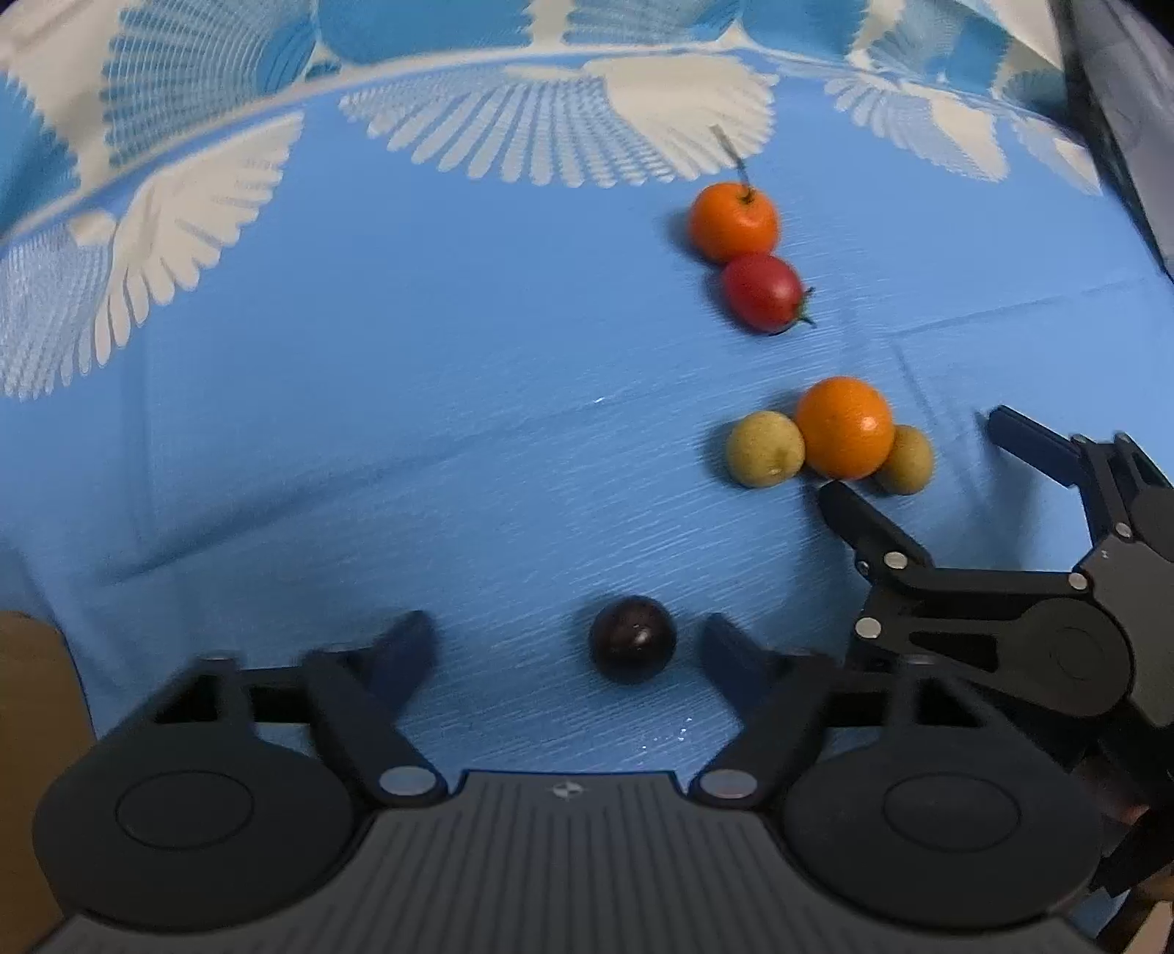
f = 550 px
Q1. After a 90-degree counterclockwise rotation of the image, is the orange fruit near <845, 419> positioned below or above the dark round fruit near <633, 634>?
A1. Above.

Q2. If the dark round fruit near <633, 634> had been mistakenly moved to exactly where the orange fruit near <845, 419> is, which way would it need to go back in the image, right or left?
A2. Left.

